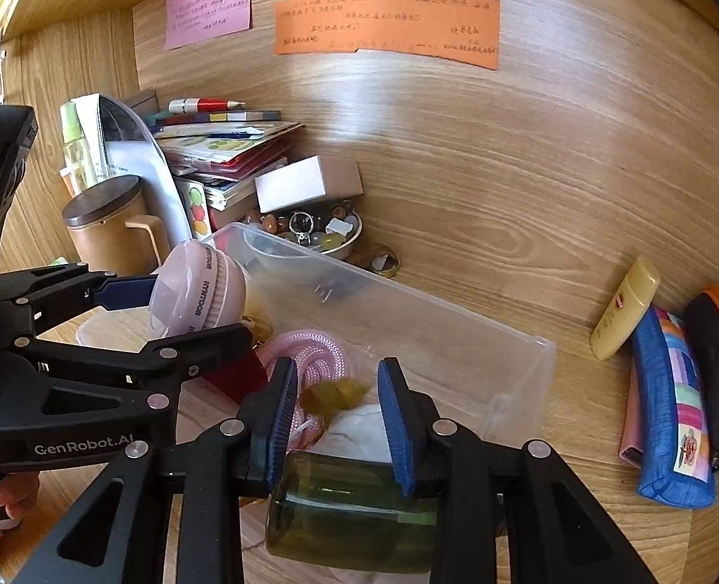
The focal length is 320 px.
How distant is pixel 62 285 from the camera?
0.108 meters

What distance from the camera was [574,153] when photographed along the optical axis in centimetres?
19.9

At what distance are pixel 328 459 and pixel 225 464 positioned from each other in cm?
3.9

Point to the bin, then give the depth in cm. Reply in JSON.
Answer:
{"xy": [390, 286], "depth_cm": 19.4}

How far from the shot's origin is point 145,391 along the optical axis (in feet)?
0.260

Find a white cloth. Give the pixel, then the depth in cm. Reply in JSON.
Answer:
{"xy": [360, 426], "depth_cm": 12.9}

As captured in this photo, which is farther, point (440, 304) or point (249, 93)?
point (249, 93)

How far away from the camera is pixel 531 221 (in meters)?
0.252

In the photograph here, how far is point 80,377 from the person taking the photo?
76mm

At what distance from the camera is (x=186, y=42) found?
25.2 cm

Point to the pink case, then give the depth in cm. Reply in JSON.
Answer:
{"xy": [200, 293], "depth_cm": 12.9}

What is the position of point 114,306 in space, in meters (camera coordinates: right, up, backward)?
(-0.136, -0.009, -0.138)

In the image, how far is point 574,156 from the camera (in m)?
0.201

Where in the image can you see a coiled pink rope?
(314, 354)

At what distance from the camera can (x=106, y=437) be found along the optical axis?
0.210ft

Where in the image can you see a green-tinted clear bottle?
(350, 509)

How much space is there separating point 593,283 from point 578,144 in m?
0.135

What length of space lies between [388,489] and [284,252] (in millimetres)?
187

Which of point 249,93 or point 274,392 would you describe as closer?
point 274,392

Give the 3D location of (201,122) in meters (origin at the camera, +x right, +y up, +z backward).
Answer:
(-0.159, 0.176, -0.263)

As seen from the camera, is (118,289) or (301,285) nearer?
(118,289)

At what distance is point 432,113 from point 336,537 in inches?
11.13
